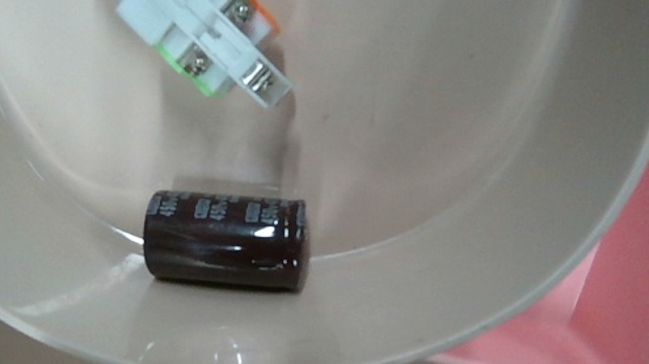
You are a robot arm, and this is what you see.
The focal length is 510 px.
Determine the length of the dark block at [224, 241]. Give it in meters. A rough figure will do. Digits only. 0.06
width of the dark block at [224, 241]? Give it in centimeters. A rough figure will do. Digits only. 3
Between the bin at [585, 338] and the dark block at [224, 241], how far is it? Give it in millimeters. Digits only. 338
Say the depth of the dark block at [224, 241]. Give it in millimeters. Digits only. 168
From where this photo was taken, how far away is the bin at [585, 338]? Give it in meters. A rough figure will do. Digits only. 0.38
